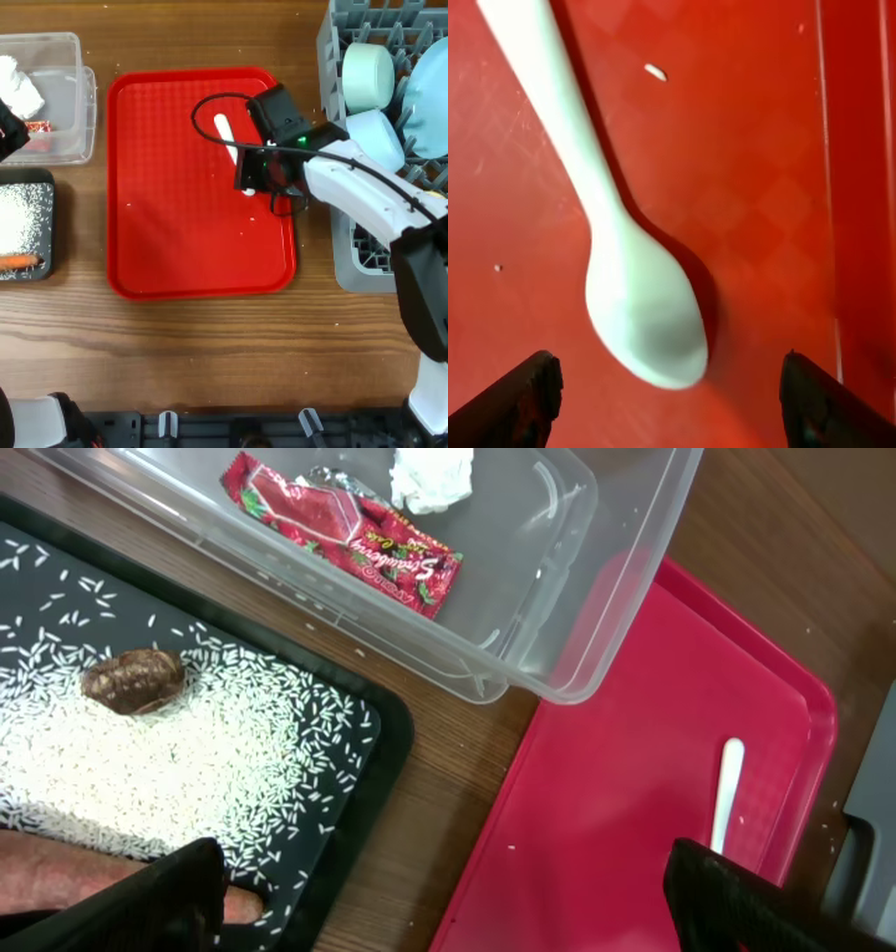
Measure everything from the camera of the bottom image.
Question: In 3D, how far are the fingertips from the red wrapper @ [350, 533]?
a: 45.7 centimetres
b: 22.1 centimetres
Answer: b

